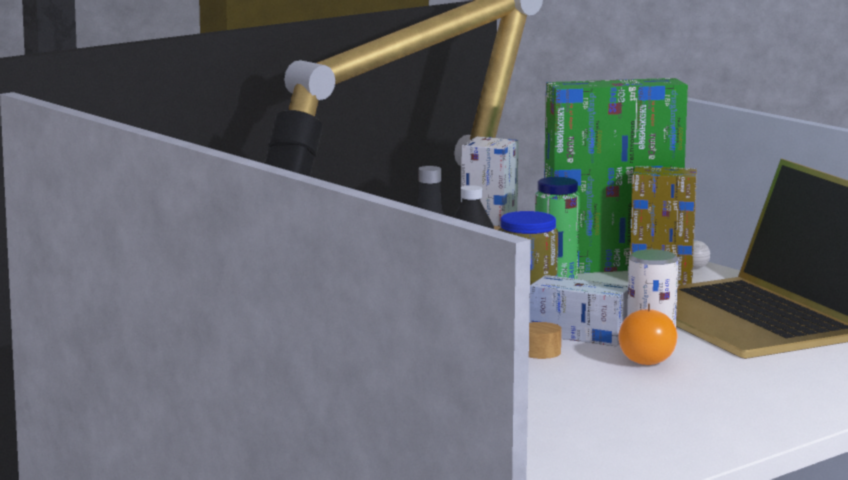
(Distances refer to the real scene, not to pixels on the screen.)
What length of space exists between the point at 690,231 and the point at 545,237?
254 millimetres

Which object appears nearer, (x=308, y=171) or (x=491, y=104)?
(x=308, y=171)

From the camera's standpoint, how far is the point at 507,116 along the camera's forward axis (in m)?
6.309

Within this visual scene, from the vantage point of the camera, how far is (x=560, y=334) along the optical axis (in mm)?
2755

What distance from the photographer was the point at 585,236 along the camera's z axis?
313.6 cm

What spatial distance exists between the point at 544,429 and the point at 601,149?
732 mm

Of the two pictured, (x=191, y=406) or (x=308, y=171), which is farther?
(x=308, y=171)

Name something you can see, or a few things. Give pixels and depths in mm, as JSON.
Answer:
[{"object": "box", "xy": [609, 153], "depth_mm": 3110}]

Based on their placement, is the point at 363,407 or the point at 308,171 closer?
the point at 363,407

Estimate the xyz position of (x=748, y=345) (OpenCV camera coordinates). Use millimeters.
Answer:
(433, 141, 2766)

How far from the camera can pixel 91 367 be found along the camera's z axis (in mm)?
2720

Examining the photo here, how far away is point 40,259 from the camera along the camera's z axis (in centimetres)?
277.7

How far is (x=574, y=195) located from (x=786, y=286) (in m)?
0.336

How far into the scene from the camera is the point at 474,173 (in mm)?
3133

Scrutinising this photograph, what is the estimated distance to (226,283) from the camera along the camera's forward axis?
2444 mm

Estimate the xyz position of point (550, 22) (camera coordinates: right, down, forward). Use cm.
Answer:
(38.0, -65.4, 623.0)

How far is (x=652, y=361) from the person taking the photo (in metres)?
2.701

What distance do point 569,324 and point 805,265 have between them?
38.8 cm
